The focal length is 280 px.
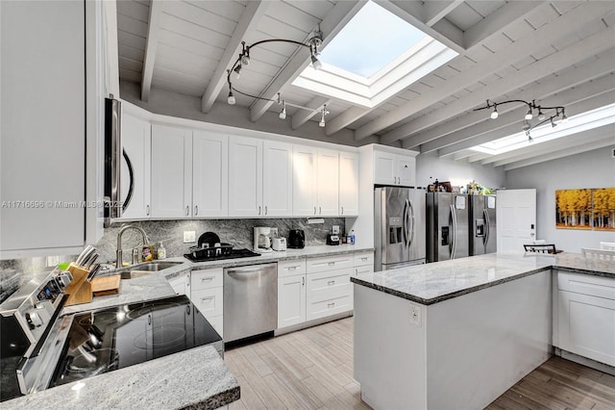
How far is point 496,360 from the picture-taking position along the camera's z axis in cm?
210

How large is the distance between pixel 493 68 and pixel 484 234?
3.65m

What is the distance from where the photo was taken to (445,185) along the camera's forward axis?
5.06 meters

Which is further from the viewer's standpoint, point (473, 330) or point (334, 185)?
point (334, 185)

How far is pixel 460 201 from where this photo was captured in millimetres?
4926

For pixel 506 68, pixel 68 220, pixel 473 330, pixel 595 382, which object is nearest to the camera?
pixel 68 220

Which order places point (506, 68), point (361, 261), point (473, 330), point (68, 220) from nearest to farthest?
point (68, 220) < point (473, 330) < point (506, 68) < point (361, 261)

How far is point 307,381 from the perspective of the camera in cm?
236

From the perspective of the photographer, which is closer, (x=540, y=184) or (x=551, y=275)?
(x=551, y=275)

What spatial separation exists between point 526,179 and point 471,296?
22.2 ft

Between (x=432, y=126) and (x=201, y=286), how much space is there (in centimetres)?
416

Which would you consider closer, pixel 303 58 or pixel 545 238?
pixel 303 58

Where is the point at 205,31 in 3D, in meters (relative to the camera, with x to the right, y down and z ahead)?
(-0.80, -1.36, 2.20)

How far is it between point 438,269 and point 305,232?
6.78 ft

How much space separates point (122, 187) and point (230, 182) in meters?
1.09

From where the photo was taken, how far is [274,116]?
387cm

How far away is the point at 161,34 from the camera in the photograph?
2211 mm

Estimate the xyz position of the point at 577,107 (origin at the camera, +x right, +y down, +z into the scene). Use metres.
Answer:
(3.66, -1.32, 3.79)

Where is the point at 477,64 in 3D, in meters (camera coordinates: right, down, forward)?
(1.69, -1.40, 2.78)

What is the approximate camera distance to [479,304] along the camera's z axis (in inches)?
77.9

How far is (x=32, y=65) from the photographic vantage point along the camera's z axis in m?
0.62

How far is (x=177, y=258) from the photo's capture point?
3.03 meters

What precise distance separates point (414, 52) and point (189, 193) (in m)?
2.72
